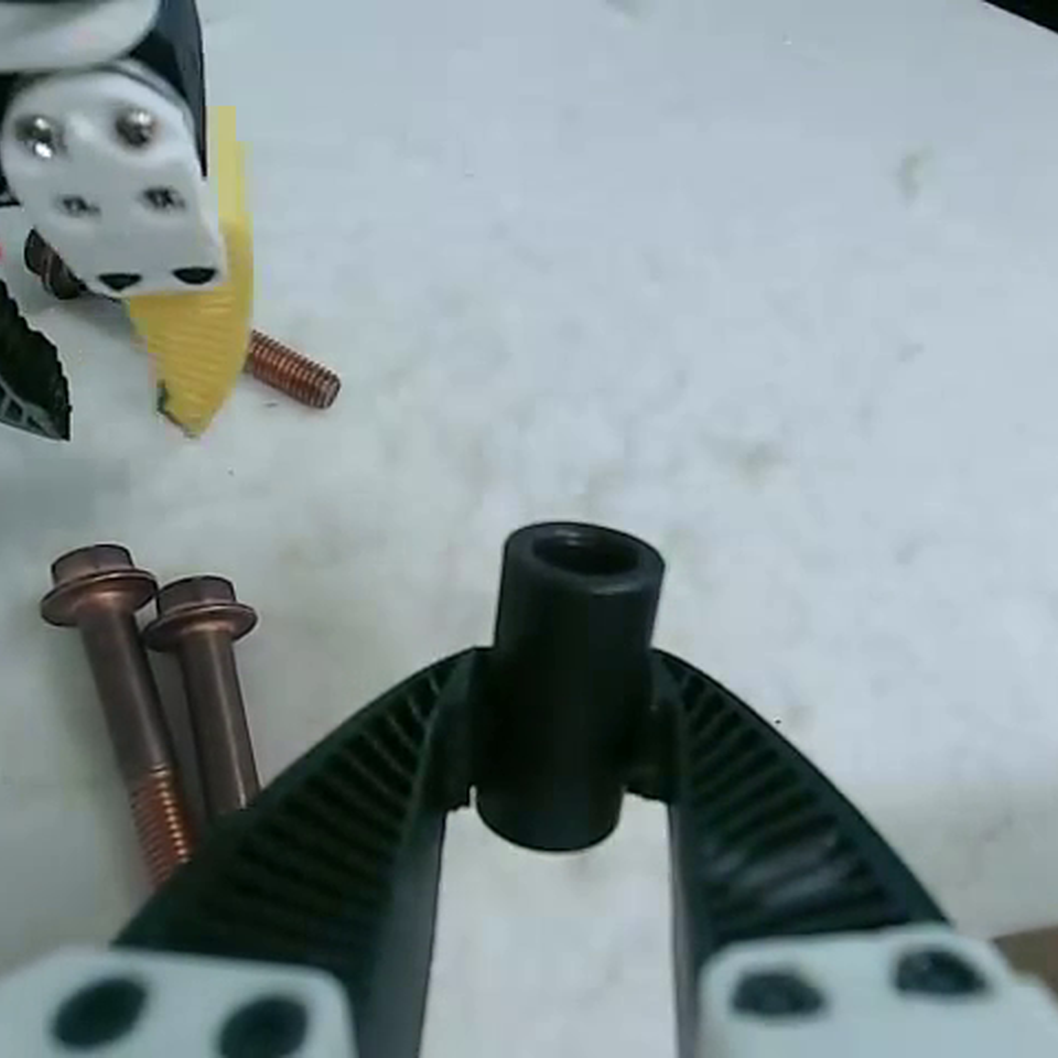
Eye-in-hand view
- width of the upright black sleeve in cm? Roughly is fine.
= 2
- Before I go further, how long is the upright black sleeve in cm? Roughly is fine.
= 4
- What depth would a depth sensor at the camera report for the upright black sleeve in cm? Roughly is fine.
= 12
